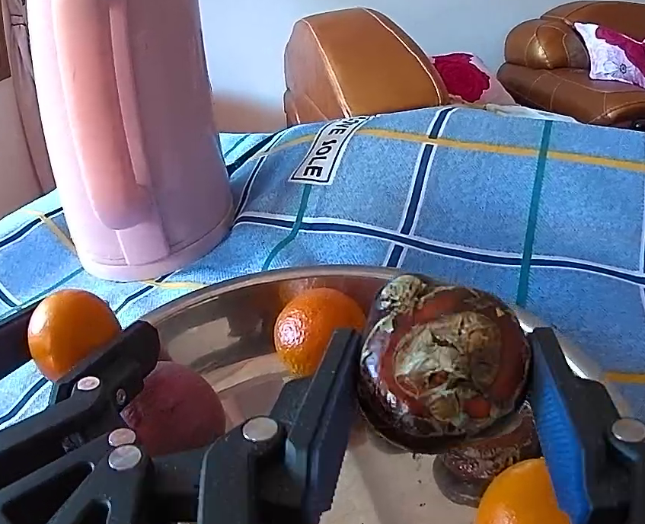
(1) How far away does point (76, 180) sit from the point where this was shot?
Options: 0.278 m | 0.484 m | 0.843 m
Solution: 0.278 m
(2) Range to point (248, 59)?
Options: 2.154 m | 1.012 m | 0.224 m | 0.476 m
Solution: 2.154 m
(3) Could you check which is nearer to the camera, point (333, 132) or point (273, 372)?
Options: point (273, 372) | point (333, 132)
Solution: point (273, 372)
